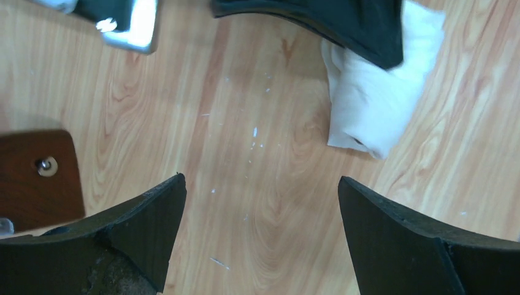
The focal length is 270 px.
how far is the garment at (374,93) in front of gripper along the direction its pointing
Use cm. 5.3
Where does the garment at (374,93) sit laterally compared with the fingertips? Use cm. right 7.1
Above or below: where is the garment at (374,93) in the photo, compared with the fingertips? above
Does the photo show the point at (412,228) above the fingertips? no
